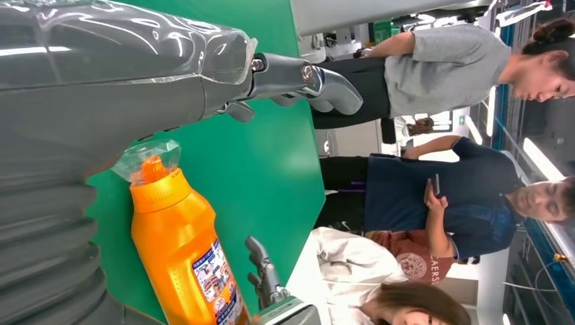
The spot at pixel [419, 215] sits 1147 mm from the camera.
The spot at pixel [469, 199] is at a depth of 1097 mm.
